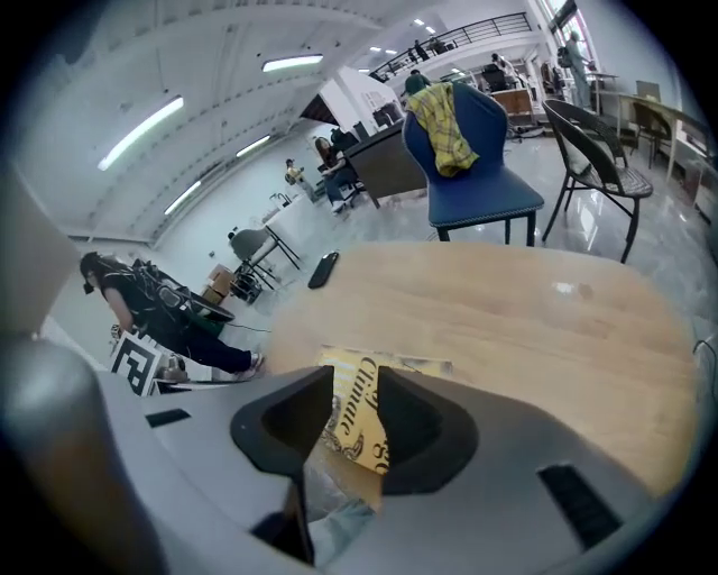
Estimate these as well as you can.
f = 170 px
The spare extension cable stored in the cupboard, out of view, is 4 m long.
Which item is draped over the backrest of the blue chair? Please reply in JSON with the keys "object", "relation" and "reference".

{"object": "yellow plaid cloth", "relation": "on", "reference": "backrest of the blue chair"}

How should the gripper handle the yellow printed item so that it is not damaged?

It should be grasped gently and kept flat so that it does not crease or tear.

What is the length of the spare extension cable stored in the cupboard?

The spare extension cable is 4 m long.

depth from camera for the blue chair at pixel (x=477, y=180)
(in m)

0.52 m

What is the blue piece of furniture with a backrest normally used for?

It is normally used for sitting on.

